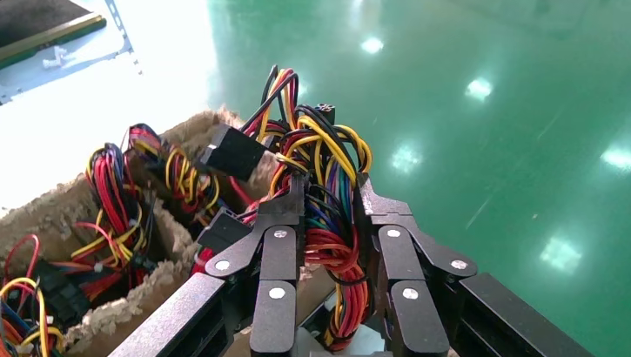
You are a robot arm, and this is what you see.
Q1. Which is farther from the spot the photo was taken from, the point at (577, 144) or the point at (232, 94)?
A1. the point at (232, 94)

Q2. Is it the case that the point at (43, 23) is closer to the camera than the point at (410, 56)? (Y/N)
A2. Y

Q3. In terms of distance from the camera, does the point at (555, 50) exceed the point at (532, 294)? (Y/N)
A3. Y

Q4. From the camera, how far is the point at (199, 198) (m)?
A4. roughly 0.31 m

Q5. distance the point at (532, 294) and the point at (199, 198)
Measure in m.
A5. roughly 1.28 m

